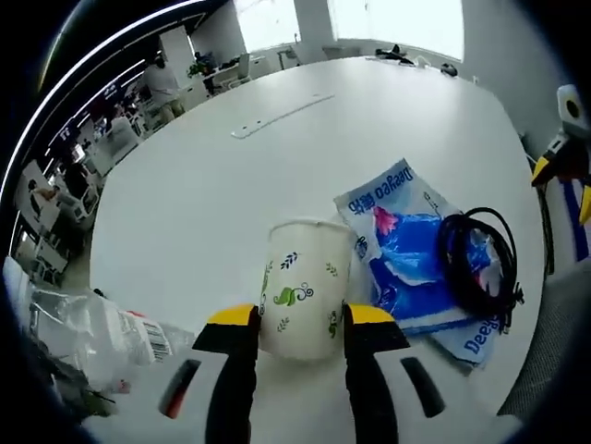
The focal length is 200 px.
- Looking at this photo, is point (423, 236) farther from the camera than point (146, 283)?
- Nope
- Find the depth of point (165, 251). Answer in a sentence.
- That's 208 millimetres.
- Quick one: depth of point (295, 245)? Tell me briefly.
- 109 millimetres or so.
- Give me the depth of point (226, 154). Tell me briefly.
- Roughly 322 millimetres.
